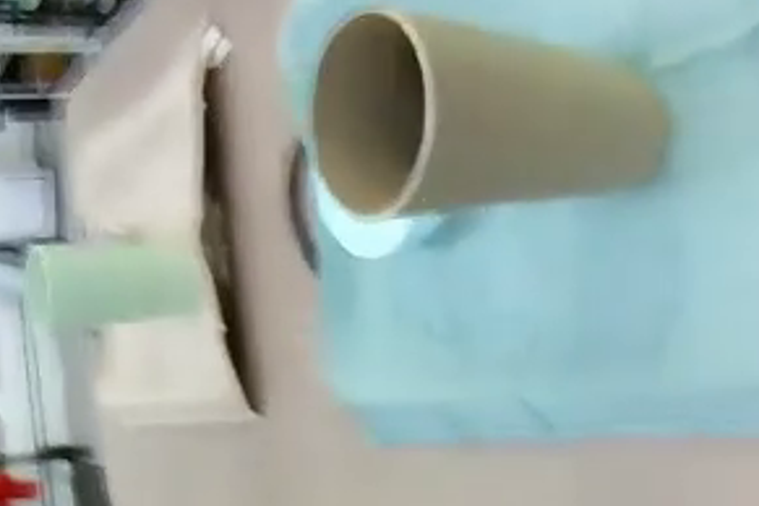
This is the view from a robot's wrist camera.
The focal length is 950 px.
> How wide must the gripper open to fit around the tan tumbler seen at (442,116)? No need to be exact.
7 centimetres
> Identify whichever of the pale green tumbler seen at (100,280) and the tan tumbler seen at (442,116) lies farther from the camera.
The pale green tumbler
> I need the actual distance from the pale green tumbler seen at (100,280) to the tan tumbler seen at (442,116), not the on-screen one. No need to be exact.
58 centimetres
